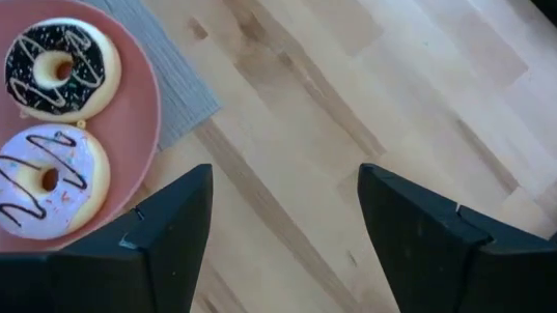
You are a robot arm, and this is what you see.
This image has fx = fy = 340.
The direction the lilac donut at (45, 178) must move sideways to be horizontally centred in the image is right.
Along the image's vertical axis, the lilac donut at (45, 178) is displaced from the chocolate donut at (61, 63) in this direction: down.
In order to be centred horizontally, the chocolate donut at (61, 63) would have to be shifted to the right.
